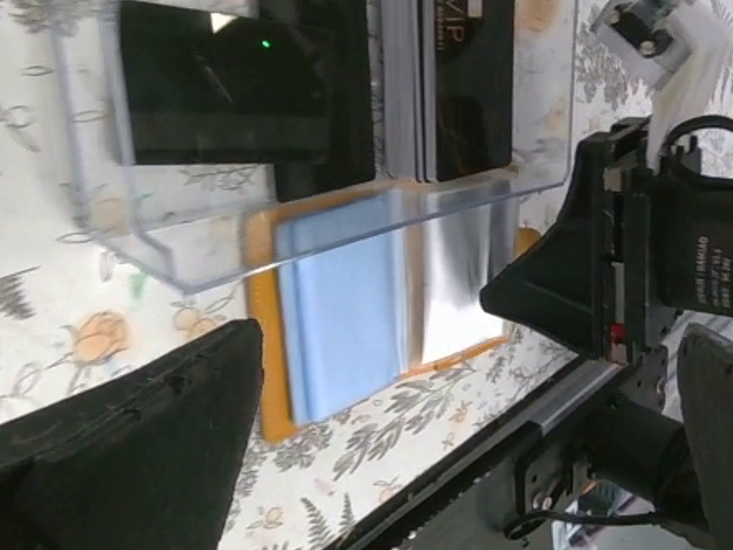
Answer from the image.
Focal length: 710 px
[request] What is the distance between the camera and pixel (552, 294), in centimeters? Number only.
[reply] 33
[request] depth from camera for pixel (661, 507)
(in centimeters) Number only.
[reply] 46
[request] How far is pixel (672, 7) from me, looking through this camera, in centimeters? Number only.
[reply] 25
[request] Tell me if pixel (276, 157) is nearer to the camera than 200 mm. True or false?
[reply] false
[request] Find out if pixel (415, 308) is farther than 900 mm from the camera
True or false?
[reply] false
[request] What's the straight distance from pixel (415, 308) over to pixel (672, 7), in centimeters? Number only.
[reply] 18
